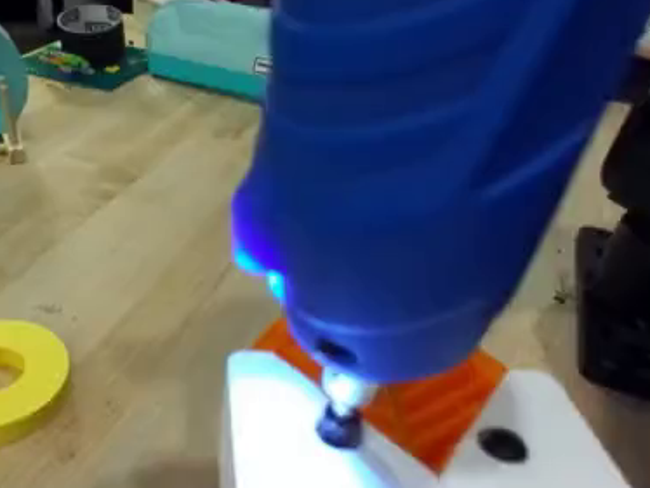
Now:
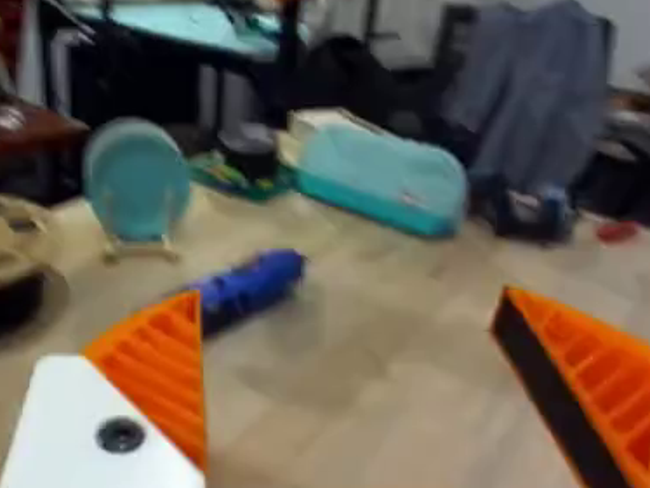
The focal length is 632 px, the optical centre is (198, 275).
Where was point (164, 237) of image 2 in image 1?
[5, 136]
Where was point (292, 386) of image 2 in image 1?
[162, 276]
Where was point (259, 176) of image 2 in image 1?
[105, 62]
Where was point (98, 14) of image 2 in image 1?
out of view
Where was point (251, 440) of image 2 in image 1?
[123, 338]
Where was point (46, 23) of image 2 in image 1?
out of view
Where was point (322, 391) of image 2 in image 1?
[194, 277]
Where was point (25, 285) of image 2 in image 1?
out of view
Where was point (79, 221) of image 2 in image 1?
out of view
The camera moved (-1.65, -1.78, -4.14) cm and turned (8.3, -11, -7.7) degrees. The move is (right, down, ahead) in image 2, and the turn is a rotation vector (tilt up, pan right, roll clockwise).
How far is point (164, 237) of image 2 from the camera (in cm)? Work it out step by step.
In image 1: (5, 136)
Lens distortion: small
With the camera's turn undone = (5, 136) rotated by (-8.3, 11, 7.7) degrees = (147, 218)
Parallax in y = 218 - 237 = -19 px
Pixels from centre = 218 - 275 = -57 px
Depth = (focal length * move down - pixels from centre * move ahead) / parallax = (632 * (-1.78) - (-57) * (-4.14)) / (-19) = (-1124.96 - 235.98) / (-19) = -1360.94 / (-19) = 71.6 cm
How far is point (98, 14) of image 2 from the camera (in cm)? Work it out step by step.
In image 1: out of view, so can't triangulate
Depth by eye ≈ 237.8 cm
